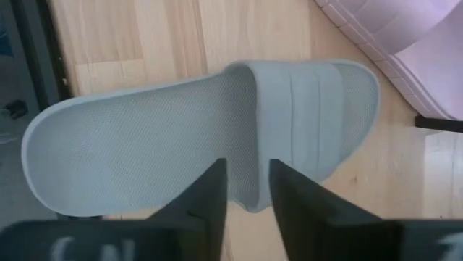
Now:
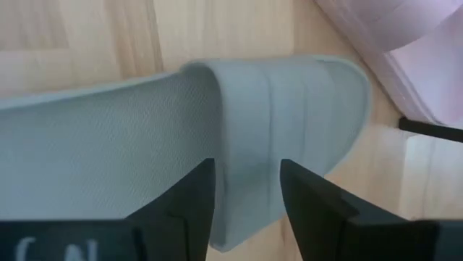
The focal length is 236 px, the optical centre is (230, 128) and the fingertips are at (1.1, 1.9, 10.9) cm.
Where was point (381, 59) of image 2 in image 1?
[390, 61]
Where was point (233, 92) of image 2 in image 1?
[265, 88]
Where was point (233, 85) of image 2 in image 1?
[265, 82]
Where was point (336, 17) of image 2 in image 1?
[346, 27]
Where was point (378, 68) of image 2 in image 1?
[388, 70]
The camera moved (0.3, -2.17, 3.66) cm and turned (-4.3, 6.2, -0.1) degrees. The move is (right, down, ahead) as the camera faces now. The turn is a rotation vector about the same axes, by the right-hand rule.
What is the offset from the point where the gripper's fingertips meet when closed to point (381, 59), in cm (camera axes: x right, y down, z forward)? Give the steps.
In image 1: (390, 61)
Lens distortion: small
Corrected for the turn = (390, 61) rotated by (4.3, -6.2, 0.1) degrees = (358, 47)
Shift in x = 358 - 381 = -23 px
Pixels from centre = 358 - 230 = 128 px
Depth = (focal length * move right - pixels from centre * move ahead) / shift = (236 * 0.3 - 128 * 3.66) / (-23) = (70.8 - 468.48) / (-23) = -397.68 / (-23) = 17.3 cm
Right of the camera: about 11.2 cm
Down from the camera: about -5.2 cm
Offset = (right, down, depth) - fingertips = (11.2, -5.2, 17.3) - (1.1, 1.9, 10.9) = (10.1, -7.1, 6.4) cm
Would the fingertips close on that exact spot? no
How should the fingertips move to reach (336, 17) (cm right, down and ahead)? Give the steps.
In image 1: (346, 27)
Lens distortion: small, but the parallax is too slight for a reliable depth
Estimated depth: about 16.6 cm
Right of the camera = (x - centre x) * depth / focal length = (336 - 230) * 16.6 / 236 = 7.5 cm
Down from the camera = (y - centre y) * depth / focal length = (17 - 128) * 16.6 / 236 = -7.8 cm
Offset = (right, down, depth) - fingertips = (7.5, -7.8, 16.6) - (1.1, 1.9, 10.9) = (6.4, -9.7, 5.7) cm
Would the fingertips close on that exact spot? no
